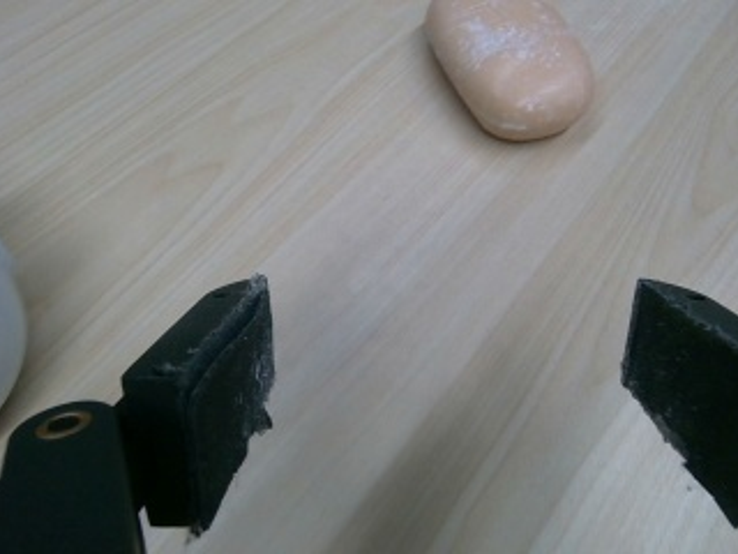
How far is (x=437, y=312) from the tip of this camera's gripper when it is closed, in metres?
0.063

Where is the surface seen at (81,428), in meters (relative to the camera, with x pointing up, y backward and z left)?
(-0.019, -0.064, 0.036)

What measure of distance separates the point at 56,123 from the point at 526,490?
24.2 centimetres

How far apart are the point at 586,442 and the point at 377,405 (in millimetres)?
66

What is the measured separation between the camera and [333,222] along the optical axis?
19.4cm

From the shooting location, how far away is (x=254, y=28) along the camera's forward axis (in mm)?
252

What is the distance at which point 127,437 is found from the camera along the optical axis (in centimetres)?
6.8

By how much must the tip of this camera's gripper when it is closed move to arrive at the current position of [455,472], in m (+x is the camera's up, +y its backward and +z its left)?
(-0.053, -0.038, -0.008)

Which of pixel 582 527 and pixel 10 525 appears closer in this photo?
pixel 10 525

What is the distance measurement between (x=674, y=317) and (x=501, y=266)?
0.334ft

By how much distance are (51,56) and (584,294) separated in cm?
26.8

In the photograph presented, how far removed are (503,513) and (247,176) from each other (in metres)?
0.155

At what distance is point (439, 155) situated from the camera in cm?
20.6

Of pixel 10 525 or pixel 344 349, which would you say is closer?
pixel 10 525

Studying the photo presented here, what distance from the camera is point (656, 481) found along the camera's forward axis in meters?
0.143

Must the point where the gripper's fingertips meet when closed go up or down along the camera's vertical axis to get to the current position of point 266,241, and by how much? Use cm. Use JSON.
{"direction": "up", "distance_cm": 2.0}

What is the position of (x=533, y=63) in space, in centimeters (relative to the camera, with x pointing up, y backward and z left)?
(8.3, -19.0, -6.5)

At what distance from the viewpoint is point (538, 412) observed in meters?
0.155

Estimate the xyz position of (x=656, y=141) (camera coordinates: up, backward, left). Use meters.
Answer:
(0.057, -0.202, -0.121)

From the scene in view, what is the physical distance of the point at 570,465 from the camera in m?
0.148

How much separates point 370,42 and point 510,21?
0.072 metres

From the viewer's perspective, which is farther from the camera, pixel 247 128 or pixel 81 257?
pixel 247 128

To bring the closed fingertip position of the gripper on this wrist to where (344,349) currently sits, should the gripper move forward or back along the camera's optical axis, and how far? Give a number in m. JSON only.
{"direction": "forward", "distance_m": 0.058}

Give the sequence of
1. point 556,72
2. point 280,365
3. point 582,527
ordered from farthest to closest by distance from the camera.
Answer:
point 556,72 > point 280,365 > point 582,527

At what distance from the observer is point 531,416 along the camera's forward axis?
0.155 meters

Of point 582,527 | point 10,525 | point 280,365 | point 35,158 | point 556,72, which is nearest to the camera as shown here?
point 10,525

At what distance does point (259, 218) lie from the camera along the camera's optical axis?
0.197 m
